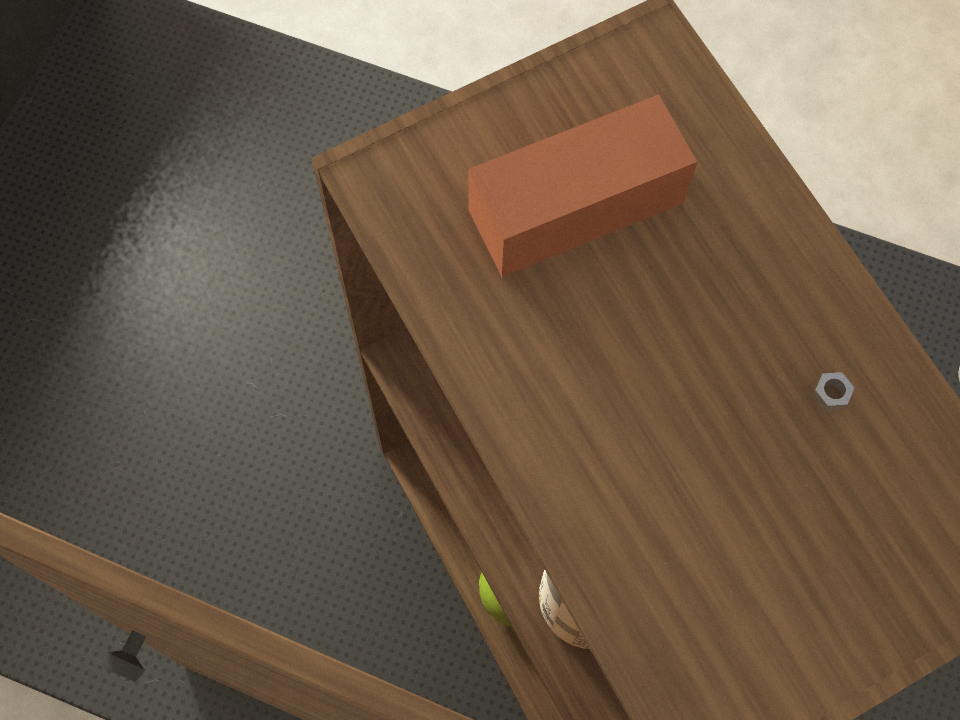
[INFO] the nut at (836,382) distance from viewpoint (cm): 60.4
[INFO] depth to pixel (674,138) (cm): 60.8
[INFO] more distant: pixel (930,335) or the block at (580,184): pixel (930,335)
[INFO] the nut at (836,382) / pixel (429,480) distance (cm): 56.3
